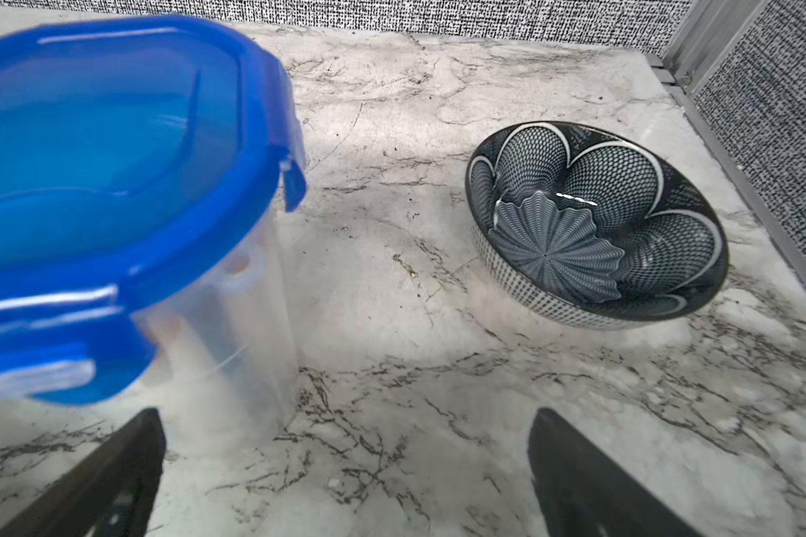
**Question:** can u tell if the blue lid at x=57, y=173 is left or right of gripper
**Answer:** left

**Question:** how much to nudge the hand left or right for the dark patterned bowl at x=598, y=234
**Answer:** right by 139 mm

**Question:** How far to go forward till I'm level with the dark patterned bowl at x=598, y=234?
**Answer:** 124 mm

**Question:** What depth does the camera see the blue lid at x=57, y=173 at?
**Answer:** 78 mm

